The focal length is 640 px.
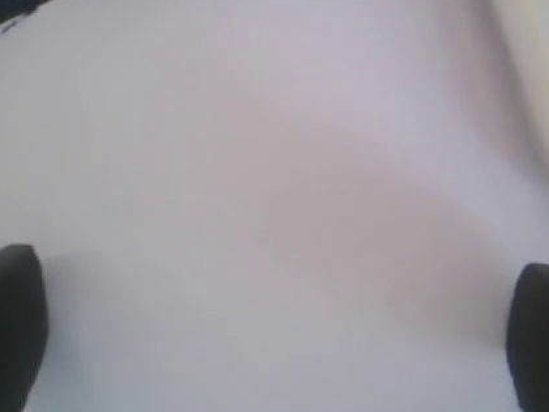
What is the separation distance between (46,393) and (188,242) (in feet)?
0.132

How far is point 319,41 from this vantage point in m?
0.131

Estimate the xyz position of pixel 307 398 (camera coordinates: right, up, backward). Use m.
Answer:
(0.007, -0.039, -0.134)

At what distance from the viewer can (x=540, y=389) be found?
111mm

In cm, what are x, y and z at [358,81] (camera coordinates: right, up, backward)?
(1.7, 2.6, -13.2)

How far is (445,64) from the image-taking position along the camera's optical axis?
132 millimetres

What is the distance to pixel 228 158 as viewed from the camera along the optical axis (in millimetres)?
131

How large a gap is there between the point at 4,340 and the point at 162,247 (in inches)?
1.37

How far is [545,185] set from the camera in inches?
5.30

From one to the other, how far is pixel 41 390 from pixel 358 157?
0.078 m

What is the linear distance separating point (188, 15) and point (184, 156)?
0.029 m

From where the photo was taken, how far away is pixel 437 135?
0.435 feet

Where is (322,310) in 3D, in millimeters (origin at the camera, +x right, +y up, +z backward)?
(10, -21, -133)

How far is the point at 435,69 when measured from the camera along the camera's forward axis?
13.2 centimetres

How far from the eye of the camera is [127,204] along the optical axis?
131 mm

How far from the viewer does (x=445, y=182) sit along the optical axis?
13.3 cm

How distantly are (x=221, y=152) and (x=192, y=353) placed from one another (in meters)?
0.041
